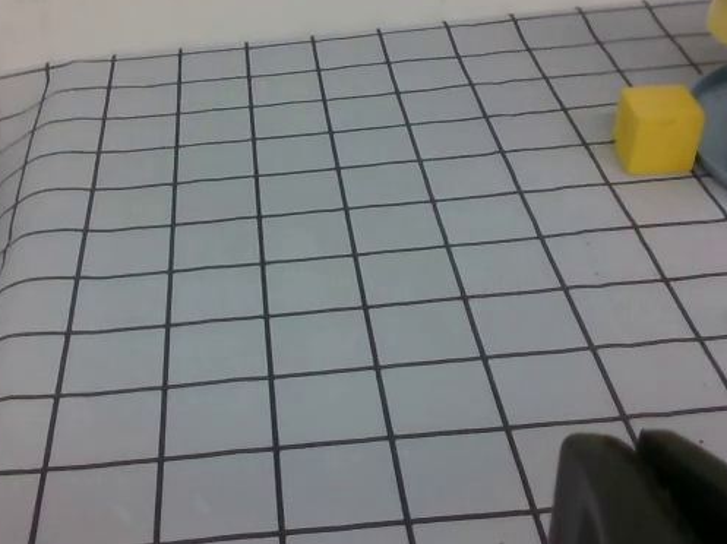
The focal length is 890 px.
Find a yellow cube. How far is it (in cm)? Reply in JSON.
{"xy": [660, 120], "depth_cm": 52.4}
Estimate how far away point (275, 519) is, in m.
0.379
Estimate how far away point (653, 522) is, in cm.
9.3
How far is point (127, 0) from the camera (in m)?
0.696
